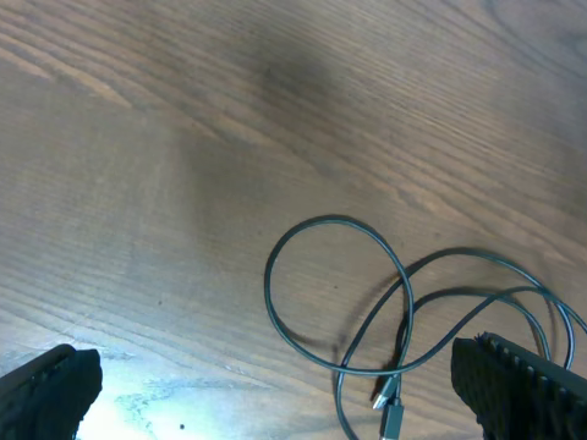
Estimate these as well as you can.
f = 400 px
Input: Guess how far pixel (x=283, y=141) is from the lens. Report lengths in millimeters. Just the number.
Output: 342
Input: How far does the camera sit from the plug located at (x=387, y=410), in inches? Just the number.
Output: 13.2
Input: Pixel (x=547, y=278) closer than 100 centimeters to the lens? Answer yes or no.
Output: yes
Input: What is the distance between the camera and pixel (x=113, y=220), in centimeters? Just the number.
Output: 29.5
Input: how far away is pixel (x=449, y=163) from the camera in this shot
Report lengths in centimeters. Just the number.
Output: 38.7
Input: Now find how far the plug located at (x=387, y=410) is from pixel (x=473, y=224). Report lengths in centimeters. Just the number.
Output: 18.8
